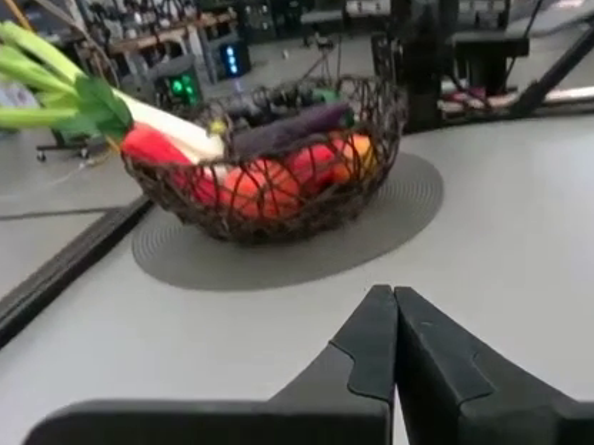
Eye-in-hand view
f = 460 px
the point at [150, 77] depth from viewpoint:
5.080 m
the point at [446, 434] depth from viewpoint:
0.062 m
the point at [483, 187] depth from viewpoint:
0.500 m
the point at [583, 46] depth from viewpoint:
0.591 m
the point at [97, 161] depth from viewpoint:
4.294 m
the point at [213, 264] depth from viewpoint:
0.468 m
